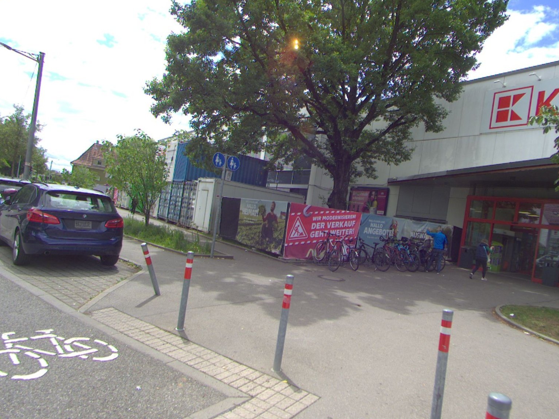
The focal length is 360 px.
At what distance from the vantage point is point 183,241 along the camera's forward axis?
474 inches

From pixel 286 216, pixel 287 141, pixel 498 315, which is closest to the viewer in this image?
pixel 498 315

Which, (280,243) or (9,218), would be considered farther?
(280,243)

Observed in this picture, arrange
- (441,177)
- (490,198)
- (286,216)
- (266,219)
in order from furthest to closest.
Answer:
(441,177) > (490,198) > (266,219) > (286,216)

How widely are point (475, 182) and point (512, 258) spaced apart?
497 cm

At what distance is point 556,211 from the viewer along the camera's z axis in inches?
657

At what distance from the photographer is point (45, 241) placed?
669 centimetres

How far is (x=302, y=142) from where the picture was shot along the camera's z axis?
18.6 m

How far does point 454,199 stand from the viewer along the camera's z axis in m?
20.9

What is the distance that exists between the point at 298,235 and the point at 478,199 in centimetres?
1059

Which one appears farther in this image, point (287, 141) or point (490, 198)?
point (287, 141)

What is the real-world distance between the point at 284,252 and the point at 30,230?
7683 mm

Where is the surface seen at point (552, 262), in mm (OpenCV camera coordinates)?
(11264, 2111, 14279)

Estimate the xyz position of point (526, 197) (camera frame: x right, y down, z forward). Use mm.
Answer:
(12506, -617, 17706)

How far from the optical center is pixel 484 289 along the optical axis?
37.1 feet

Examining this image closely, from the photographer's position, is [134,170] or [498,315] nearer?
[498,315]

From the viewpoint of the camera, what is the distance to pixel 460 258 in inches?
715

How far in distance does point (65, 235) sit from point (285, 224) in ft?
24.0

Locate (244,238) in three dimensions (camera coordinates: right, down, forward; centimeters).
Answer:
(-144, 116, 1515)

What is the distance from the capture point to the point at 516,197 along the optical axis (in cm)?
1809

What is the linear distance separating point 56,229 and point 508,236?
20.6 meters

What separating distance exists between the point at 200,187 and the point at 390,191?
12.8 meters

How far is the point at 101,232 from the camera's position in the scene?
729 cm
